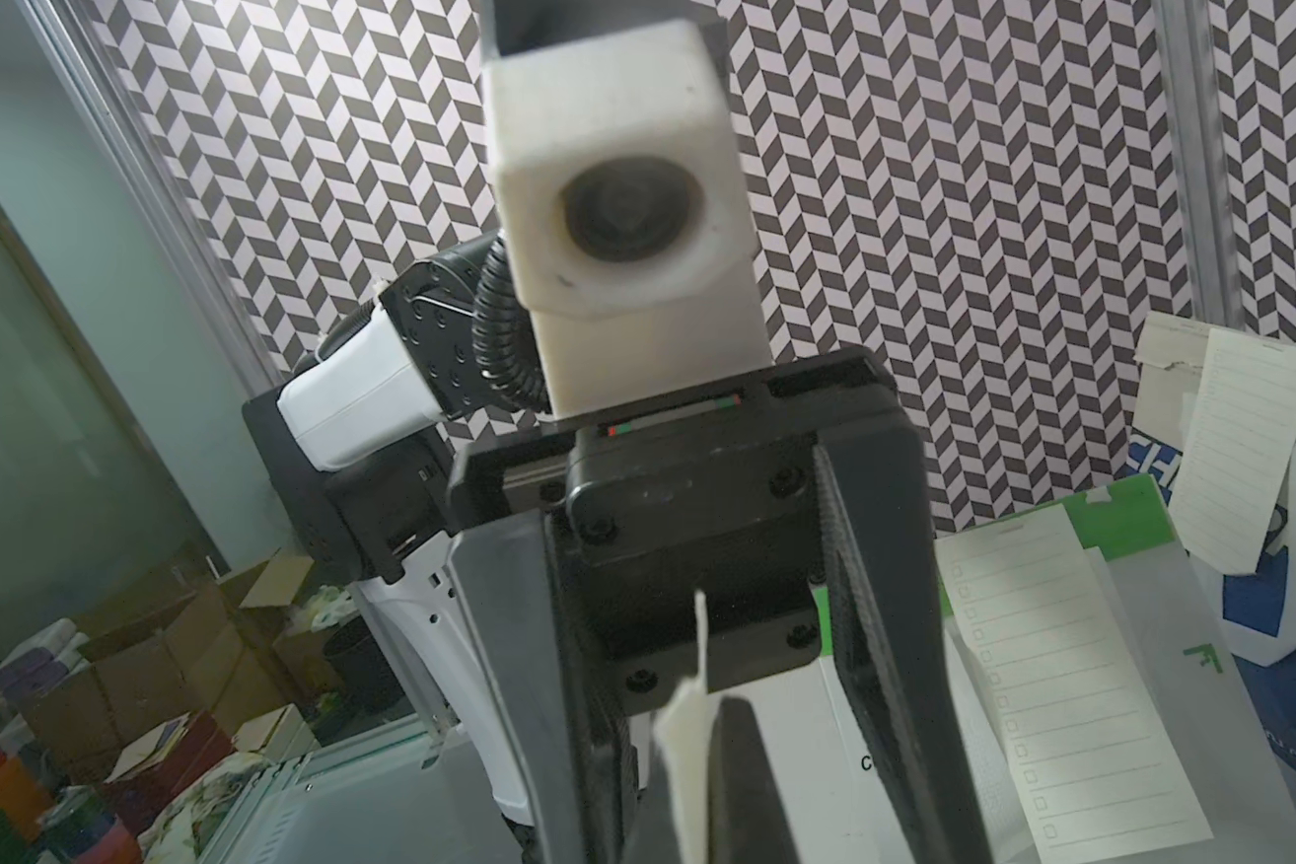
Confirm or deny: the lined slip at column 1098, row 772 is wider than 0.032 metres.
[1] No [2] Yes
[2]
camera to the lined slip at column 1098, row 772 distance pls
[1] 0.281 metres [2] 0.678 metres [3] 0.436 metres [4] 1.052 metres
[1]
